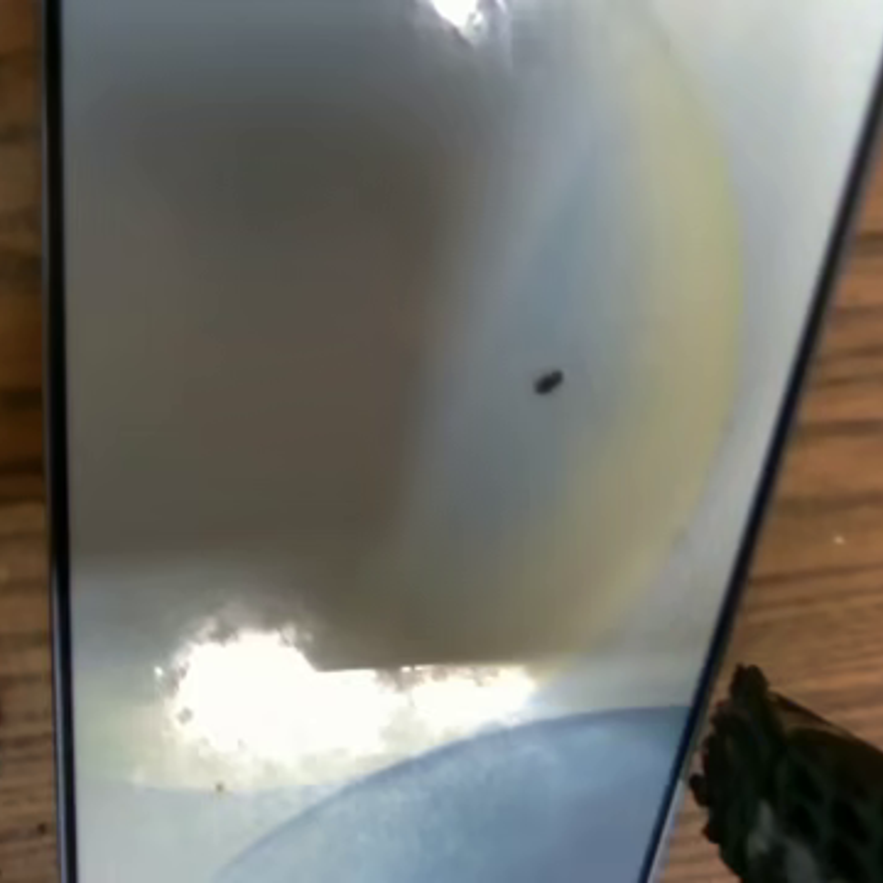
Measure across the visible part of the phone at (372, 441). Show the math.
Actual span ≈ 8.1 cm
Edge pixels: (47, 441), (783, 441)
Span in pixels = 783 - 47 = 736 px
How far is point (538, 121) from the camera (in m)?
0.075
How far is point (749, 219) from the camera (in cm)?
8.1
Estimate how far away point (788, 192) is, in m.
0.080
